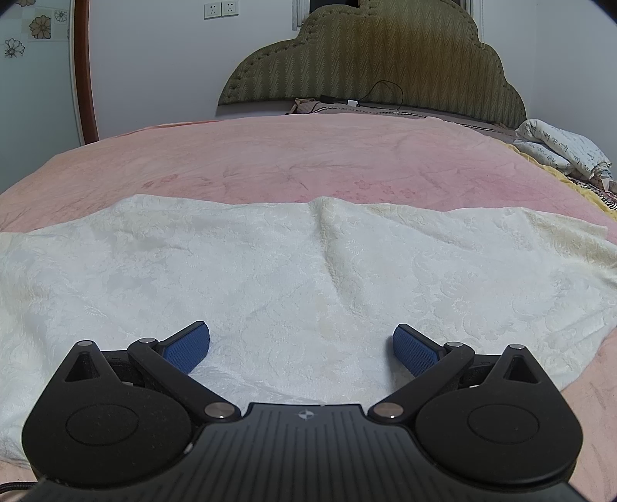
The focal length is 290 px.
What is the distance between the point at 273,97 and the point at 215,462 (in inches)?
59.83

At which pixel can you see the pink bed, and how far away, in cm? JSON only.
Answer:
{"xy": [293, 155], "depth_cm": 41.3}

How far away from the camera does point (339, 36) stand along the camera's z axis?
1.143 metres

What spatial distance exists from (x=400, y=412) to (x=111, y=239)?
0.220 meters

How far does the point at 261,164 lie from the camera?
14.92 inches

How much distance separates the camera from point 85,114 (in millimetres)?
1055

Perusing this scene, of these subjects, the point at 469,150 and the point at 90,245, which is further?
the point at 469,150

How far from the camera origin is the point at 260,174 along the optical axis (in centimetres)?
35.0

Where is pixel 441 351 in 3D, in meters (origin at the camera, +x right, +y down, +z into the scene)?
(0.054, 0.037, 0.101)

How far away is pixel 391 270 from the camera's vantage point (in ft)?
0.646

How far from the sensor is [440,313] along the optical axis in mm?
170

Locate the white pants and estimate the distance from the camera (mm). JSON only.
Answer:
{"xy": [293, 278], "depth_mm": 189}

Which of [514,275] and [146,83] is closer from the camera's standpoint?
[514,275]

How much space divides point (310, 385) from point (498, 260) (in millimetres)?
190

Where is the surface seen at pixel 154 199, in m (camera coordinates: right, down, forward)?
(-0.138, -0.055, 0.233)

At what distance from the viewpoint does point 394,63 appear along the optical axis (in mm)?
1257

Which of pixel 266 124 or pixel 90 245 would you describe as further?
pixel 266 124

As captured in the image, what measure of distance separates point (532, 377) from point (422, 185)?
0.322 m

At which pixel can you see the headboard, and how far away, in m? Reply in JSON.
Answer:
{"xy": [370, 58], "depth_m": 1.233}

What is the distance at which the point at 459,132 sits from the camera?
68.6 centimetres
